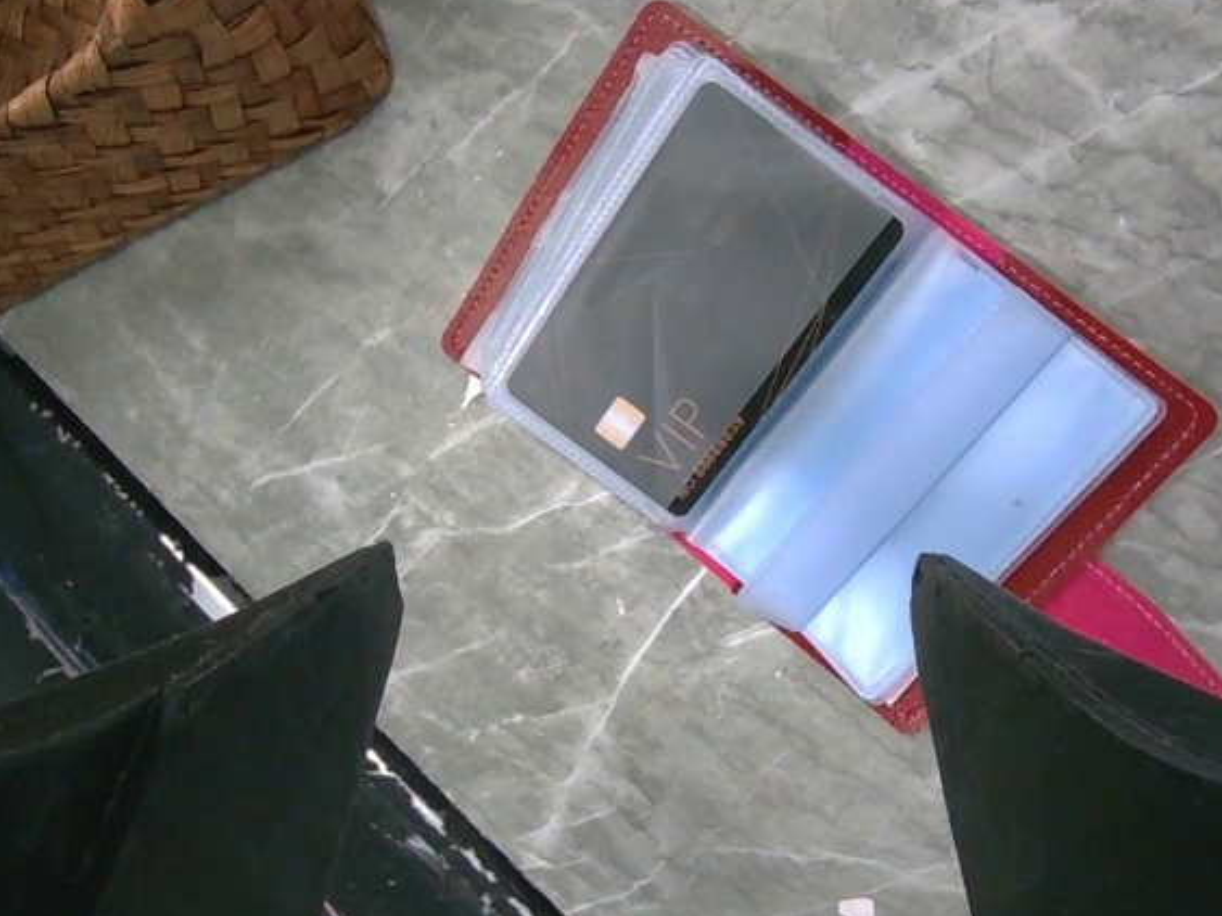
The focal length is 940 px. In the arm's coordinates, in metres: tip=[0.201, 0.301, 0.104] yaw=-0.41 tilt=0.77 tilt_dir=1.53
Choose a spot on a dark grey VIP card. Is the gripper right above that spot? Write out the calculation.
Dark grey VIP card: pixel (741, 250)
Going straight down, the gripper lands at: (776, 480)
Offset right in the image ≈ -0.007 m
Offset up in the image ≈ 0.053 m
Image right, in the arm's axes = (cos(yaw), sin(yaw)) = (cos(-0.41), sin(-0.41)) = (0.917, -0.399)
Image up, in the arm's axes = (-sin(yaw), cos(yaw)) = (0.399, 0.917)
Move = offset right * image right + offset up * image up = -0.007 * (0.917, -0.399) + 0.053 * (0.399, 0.917) = (0.015, 0.051) m
New position = tip + move = (0.201, 0.301) + (0.015, 0.051) = (0.216, 0.352) m
Length of the move = sqrt(0.015^2 + 0.051^2) = 0.053 m
Lined up (within 0.02 m)? 0.053 >= 0.02, so no
